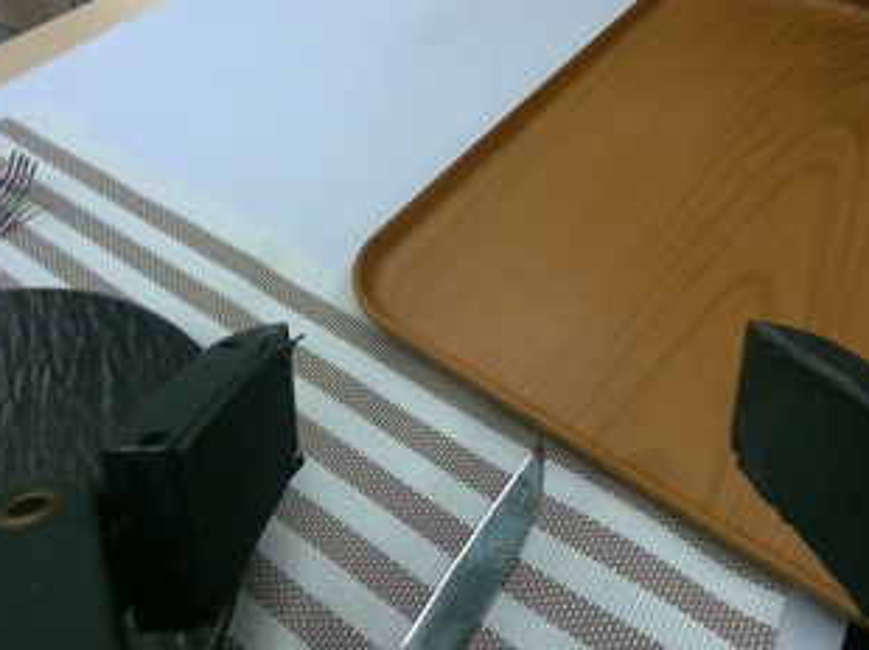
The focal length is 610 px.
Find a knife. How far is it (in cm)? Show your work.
Location: (477, 553)
Opposite edges: (466, 544), (510, 573)
Size in pixels = sqrt((510 - 466)**2 + (573 - 544)**2) = 53 px
Actual size ~ 1.7 cm
Depth = focal length * actual size / size in pixels = 610 * 1.7 / 53 = 19.6 cm
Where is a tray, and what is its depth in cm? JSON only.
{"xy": [741, 217], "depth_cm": 28.4}
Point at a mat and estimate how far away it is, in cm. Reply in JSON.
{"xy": [365, 441], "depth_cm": 22.3}
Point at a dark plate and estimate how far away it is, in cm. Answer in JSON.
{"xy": [1, 385], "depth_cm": 22.8}
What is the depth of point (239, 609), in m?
0.189
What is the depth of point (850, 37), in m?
0.377
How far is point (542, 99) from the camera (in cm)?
33.7
